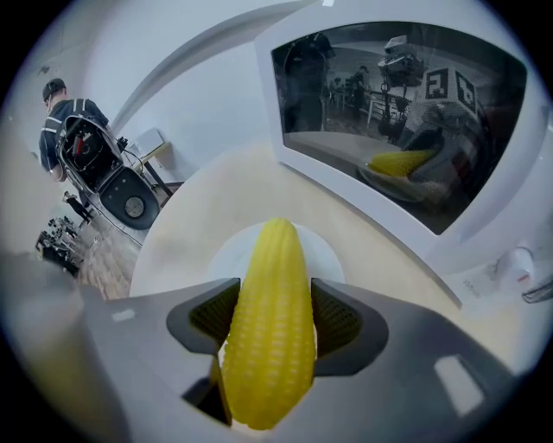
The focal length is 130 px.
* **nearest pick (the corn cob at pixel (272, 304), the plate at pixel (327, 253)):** The corn cob.
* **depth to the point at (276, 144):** 255 millimetres.
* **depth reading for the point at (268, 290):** 94 millimetres.
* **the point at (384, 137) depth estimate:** 93 millimetres.
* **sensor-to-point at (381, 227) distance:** 159 millimetres.
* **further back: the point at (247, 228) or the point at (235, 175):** The point at (235, 175).
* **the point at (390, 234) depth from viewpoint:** 149 millimetres.
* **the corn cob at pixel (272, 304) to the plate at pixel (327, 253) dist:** 88 millimetres.
